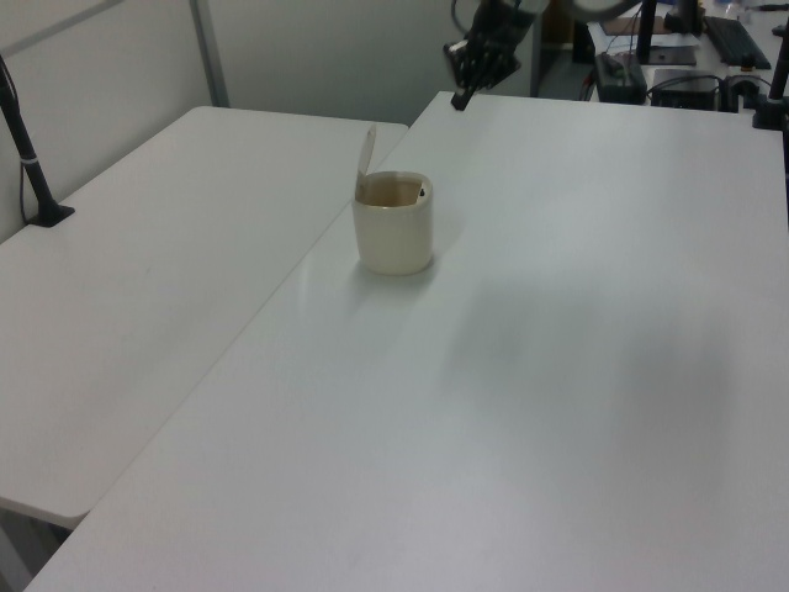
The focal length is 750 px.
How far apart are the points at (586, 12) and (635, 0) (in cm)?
5.6
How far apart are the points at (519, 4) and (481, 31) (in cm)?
6.0
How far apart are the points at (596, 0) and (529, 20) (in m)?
0.158
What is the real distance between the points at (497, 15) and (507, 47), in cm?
7.1
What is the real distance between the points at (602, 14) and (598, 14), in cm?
0.5
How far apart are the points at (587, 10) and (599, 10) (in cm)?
1.6
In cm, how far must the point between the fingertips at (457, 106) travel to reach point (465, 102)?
1.8
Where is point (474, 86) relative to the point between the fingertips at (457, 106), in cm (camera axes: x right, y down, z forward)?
2.0, -2.1, -3.0
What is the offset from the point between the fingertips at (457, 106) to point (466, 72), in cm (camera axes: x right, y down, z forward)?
0.9, -4.0, -3.6
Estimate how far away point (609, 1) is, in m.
0.834
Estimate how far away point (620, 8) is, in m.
0.843
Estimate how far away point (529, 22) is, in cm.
98.7
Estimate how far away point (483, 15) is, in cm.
99.0
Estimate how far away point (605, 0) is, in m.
0.833
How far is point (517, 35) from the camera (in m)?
0.992
